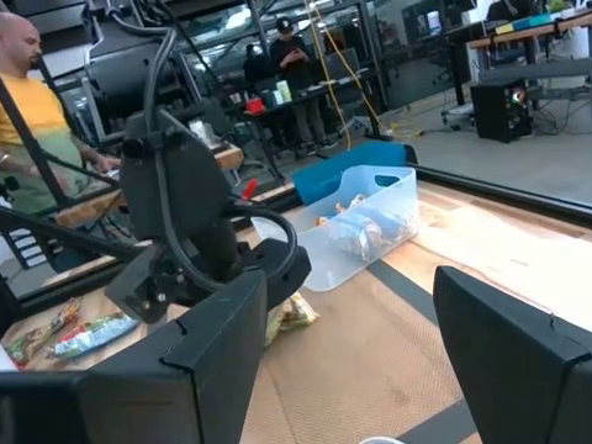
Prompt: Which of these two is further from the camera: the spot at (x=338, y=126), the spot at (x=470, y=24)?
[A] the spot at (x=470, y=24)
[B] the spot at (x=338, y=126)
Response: B

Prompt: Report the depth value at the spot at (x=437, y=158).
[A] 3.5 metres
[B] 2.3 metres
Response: A

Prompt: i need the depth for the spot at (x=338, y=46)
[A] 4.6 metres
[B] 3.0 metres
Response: A

